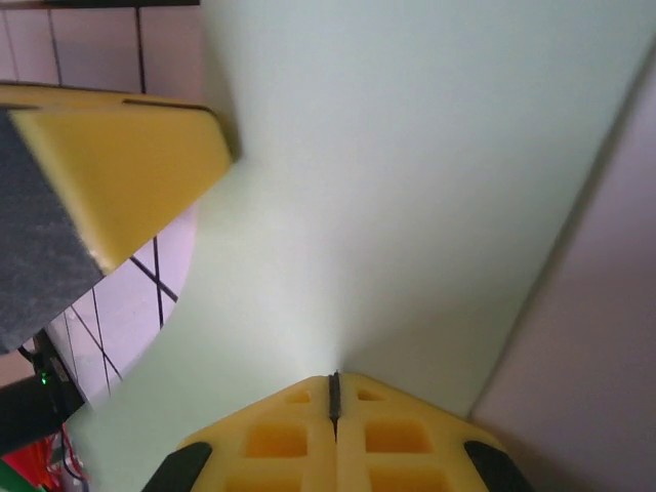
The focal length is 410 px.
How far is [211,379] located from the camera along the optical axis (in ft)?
0.493

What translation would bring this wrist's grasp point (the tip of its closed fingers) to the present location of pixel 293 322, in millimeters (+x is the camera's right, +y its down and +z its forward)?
(-11, -16, 11)

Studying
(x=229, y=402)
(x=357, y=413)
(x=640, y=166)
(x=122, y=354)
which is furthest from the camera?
(x=122, y=354)

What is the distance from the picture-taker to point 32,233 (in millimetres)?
82

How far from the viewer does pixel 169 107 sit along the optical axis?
96mm

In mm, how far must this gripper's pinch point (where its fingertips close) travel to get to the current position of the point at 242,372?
49

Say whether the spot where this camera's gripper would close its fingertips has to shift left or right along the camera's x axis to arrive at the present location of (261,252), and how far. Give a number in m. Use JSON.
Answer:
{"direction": "left", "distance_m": 0.019}

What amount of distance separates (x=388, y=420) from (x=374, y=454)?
0.010m

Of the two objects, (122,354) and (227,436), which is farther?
(122,354)

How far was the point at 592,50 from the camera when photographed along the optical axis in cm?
4.8

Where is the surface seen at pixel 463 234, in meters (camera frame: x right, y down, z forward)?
(0.022, -0.003, 0.065)

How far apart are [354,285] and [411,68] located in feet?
0.141

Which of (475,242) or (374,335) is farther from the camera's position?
(374,335)

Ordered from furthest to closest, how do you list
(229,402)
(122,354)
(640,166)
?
(122,354)
(229,402)
(640,166)

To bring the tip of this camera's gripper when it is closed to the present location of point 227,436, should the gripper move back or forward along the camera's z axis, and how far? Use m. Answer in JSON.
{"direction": "back", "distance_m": 0.027}

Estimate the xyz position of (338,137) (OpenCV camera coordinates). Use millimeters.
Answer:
(2, -22, 79)

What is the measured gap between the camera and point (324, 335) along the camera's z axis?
3.80 inches

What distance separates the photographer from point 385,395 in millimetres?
79

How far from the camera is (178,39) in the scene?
11.2 cm

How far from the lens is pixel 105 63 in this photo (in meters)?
0.154

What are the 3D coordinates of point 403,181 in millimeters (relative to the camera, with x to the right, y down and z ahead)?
(13, -12, 71)

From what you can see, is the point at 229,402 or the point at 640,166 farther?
the point at 229,402

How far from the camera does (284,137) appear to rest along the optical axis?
0.090 meters

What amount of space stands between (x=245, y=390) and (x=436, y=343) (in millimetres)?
80

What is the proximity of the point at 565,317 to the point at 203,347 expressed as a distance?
0.408 feet

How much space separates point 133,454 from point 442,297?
0.288 meters
